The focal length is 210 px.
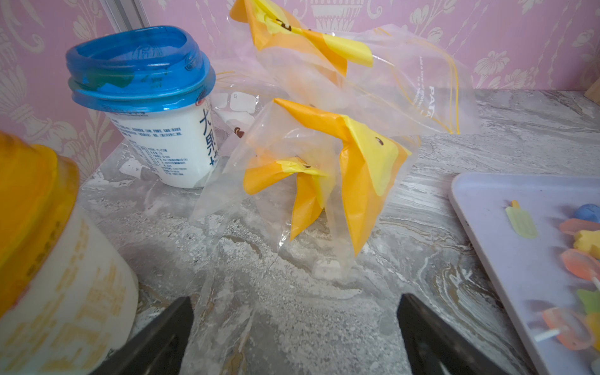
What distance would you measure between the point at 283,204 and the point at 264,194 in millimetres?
22

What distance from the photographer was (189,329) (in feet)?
0.310

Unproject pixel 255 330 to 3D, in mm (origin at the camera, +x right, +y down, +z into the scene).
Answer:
(-30, 87, 141)

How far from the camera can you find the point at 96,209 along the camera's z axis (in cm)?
19.8

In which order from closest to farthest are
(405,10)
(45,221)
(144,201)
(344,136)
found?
(45,221), (344,136), (144,201), (405,10)

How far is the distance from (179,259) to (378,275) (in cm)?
15.5

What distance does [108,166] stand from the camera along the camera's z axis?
234mm

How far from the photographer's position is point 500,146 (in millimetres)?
269

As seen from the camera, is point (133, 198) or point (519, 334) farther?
point (133, 198)

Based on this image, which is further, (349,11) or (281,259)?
(349,11)

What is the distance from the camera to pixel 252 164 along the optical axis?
0.488ft

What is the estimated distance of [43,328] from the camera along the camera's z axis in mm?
83

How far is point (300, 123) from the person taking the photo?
0.125 m

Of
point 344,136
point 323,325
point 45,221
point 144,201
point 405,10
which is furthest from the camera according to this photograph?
point 405,10

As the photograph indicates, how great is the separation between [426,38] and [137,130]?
427 mm

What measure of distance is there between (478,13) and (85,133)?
1.948 ft

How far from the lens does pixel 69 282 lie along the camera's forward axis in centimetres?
9.2

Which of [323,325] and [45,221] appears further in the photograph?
[323,325]

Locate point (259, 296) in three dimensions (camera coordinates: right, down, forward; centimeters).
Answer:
(-2.9, 7.3, 15.4)

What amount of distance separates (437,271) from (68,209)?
0.223m

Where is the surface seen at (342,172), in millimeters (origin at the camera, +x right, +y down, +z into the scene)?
(26, -9, 131)

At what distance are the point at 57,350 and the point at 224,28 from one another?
0.409 metres

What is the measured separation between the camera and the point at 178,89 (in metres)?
0.138
